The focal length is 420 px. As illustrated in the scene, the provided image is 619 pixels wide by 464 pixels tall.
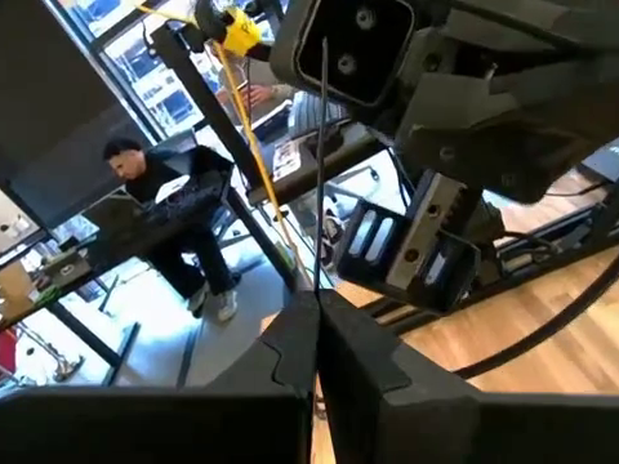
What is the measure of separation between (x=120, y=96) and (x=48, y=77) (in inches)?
20.19

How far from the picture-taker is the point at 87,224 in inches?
103.33

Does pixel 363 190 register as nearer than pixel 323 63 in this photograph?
No

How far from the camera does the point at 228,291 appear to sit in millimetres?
2637

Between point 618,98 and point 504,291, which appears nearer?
point 618,98

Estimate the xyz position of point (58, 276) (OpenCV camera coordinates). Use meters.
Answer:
(-1.330, 0.236, 2.105)

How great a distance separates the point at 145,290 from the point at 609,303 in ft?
11.863

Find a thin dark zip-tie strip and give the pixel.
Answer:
(321,193)

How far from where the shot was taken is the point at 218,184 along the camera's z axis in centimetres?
202.1

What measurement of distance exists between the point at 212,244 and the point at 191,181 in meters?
0.444

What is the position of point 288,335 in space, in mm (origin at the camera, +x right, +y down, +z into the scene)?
(-4, 19, 75)

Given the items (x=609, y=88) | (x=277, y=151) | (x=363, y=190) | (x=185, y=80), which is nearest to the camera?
(x=609, y=88)

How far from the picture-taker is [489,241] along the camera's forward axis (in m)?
0.578

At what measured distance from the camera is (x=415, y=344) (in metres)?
0.624

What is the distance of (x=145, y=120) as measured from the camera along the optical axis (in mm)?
3229

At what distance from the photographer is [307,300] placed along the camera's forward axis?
0.313 feet

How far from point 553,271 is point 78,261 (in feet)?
7.079

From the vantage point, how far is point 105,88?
9.994ft
